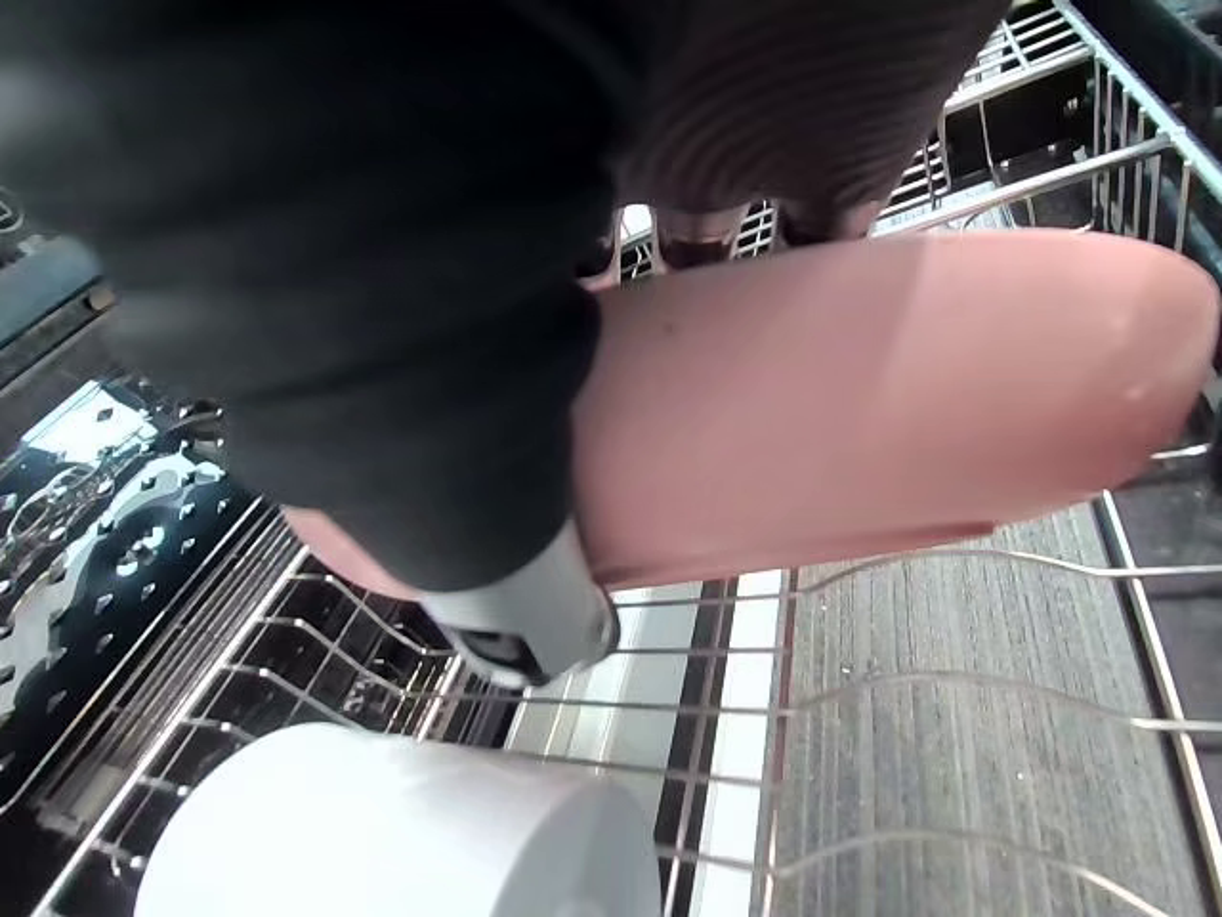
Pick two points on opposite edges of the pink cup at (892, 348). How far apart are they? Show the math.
Physical span ≈ 4.7 cm
Edge pixels: (877, 242), (920, 547)
Apparent span = √((920 − 877)² + (547 − 242)²) = 308 px
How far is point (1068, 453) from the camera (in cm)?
8.0
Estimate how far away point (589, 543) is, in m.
0.087
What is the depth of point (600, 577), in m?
0.090
